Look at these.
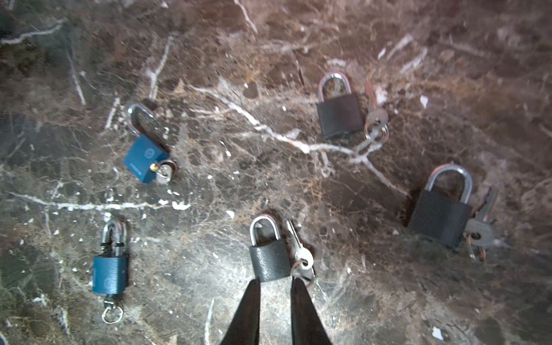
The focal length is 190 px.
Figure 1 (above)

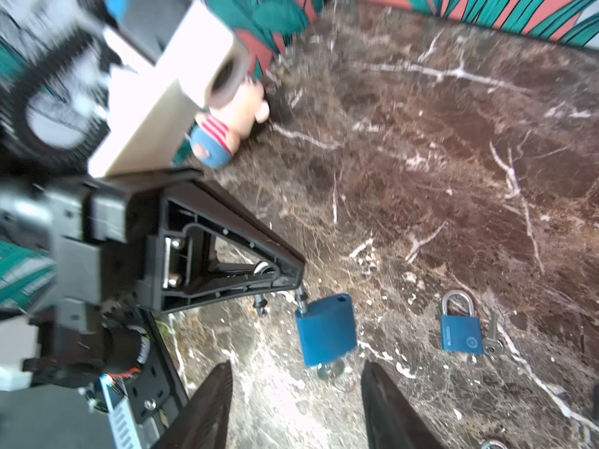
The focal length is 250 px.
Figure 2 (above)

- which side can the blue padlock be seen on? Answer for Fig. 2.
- right
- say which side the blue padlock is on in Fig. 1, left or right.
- left
